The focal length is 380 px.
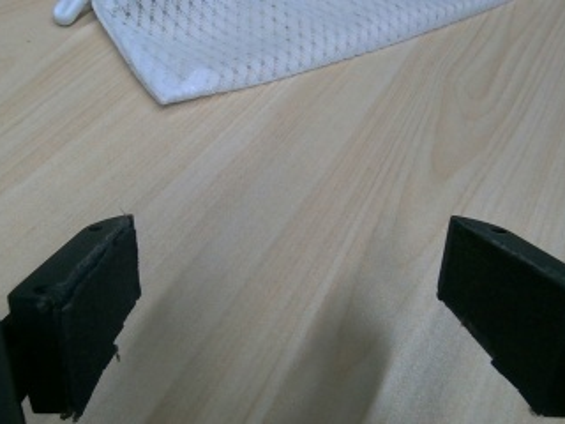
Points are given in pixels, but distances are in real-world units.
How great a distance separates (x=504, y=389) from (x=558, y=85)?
0.149 m

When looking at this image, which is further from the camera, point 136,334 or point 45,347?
point 136,334

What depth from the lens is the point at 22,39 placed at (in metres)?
0.153

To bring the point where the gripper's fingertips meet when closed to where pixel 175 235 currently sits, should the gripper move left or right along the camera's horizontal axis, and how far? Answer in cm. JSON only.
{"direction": "left", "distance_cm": 3.7}

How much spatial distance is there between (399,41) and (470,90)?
41 millimetres

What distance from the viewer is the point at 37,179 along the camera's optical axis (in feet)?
0.407

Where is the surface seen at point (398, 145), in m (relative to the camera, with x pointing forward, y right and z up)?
(0.156, 0.046, 0.026)

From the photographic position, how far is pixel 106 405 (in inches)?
3.83

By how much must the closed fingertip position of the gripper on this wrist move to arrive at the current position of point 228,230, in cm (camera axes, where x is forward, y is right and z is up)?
(1.3, -2.0, 0.1)

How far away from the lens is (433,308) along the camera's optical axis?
12.6cm

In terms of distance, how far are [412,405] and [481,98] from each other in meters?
0.136

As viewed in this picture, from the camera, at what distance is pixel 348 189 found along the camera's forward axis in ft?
0.467

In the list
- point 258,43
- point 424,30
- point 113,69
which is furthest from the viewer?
point 424,30

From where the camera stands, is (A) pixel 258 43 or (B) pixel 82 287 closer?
(B) pixel 82 287

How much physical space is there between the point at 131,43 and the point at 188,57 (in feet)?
0.079

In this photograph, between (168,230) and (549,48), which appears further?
(549,48)

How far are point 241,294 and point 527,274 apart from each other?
2.92 inches

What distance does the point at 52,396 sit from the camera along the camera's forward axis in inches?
2.37

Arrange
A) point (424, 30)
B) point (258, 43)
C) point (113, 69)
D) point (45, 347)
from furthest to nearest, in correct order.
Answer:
point (424, 30) → point (258, 43) → point (113, 69) → point (45, 347)

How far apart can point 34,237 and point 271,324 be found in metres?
0.079

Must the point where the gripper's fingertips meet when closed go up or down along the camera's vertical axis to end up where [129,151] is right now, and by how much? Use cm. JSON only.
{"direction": "up", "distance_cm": 3.0}

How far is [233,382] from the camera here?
0.346 ft

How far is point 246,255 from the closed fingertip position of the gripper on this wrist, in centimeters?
1.8

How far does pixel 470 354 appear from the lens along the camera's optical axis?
0.120 m

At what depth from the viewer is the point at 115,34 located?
0.158 meters

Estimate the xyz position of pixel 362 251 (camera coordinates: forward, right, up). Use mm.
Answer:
(131, 27, -13)

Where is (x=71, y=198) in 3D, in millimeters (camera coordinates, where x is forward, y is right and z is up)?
(123, -70, 4)
